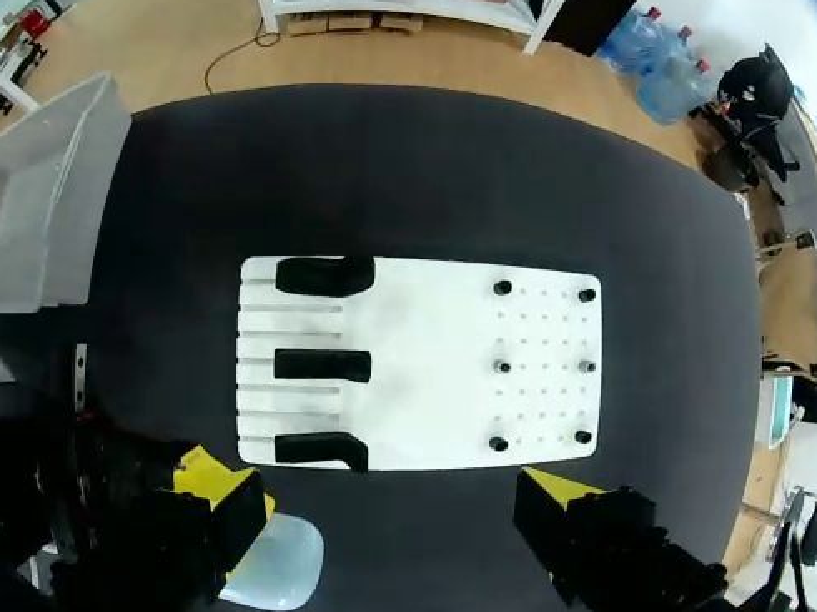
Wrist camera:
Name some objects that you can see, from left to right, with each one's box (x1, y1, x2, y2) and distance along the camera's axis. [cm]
white pegboard: [236, 258, 602, 471]; 26.0 cm
black plastic part: [273, 349, 371, 382]; 22.4 cm
black plastic part: [273, 432, 368, 472]; 22.7 cm
black plastic part: [275, 256, 376, 298]; 22.1 cm

